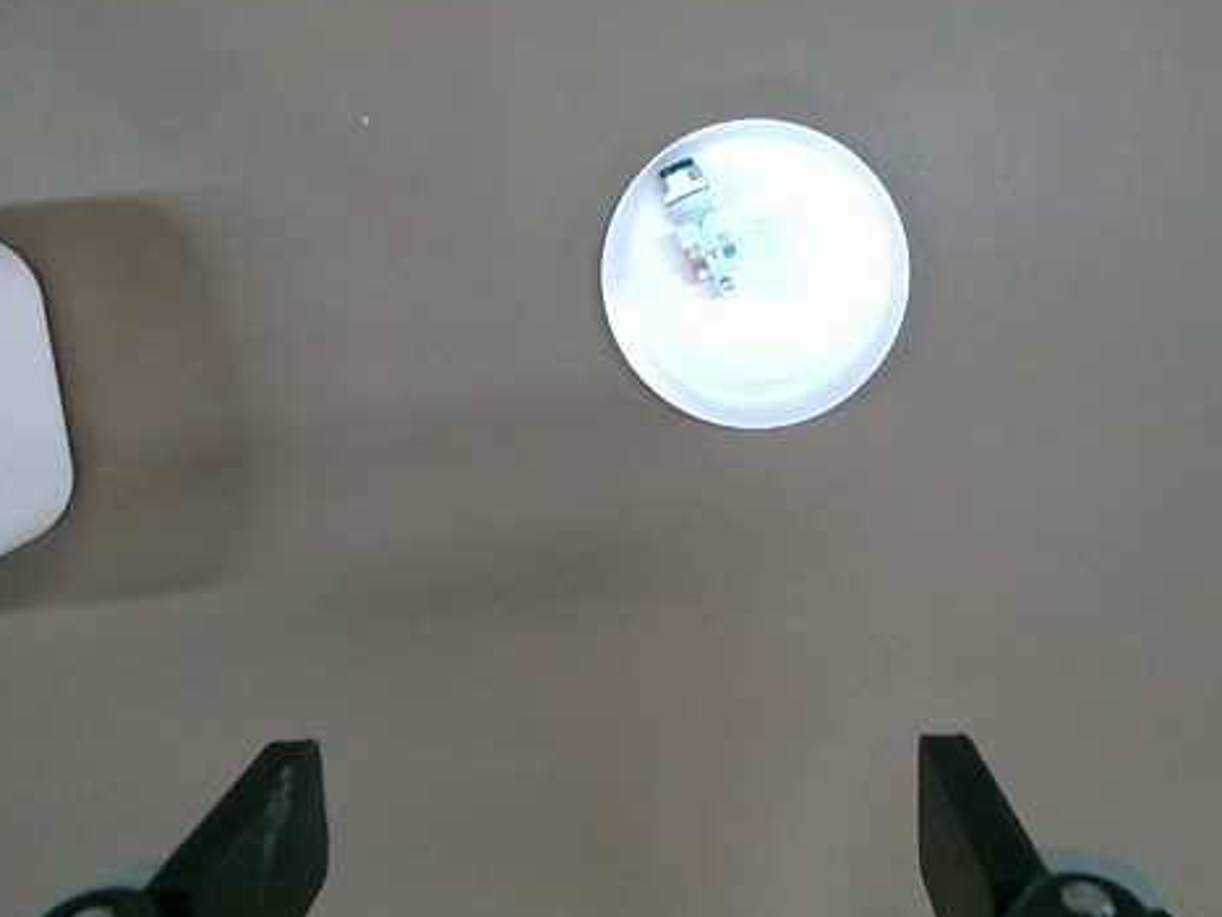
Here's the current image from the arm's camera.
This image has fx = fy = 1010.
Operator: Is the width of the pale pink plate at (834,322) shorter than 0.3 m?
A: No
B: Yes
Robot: B
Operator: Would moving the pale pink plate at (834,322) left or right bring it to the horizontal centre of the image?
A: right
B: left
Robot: B
